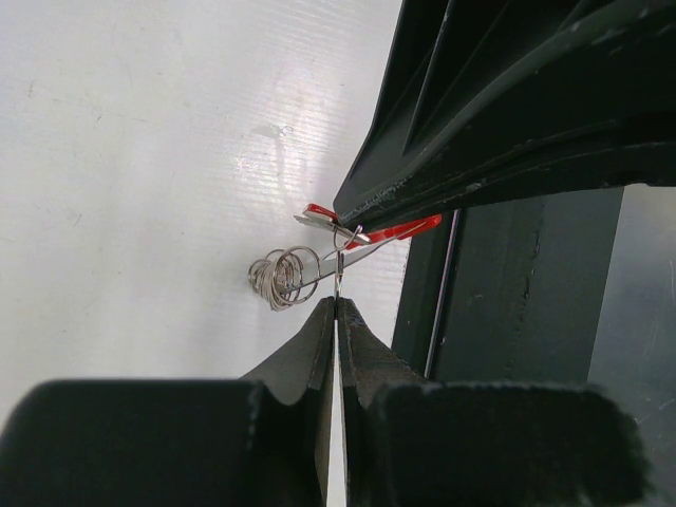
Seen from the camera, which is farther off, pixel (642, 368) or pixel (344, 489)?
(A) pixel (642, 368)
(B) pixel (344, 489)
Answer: (A) pixel (642, 368)
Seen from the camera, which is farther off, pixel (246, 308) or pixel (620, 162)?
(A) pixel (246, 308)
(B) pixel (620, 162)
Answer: (A) pixel (246, 308)
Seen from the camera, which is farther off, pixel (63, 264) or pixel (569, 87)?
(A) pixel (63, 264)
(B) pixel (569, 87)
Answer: (A) pixel (63, 264)
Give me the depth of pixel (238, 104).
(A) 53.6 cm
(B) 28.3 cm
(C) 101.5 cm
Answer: (B) 28.3 cm
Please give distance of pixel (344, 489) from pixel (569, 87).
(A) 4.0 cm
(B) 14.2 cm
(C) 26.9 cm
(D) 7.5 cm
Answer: (D) 7.5 cm
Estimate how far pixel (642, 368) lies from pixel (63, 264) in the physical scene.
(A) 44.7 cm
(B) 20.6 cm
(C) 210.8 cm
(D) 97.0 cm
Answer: (A) 44.7 cm
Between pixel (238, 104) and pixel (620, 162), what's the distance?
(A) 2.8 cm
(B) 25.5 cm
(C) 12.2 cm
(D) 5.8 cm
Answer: (B) 25.5 cm
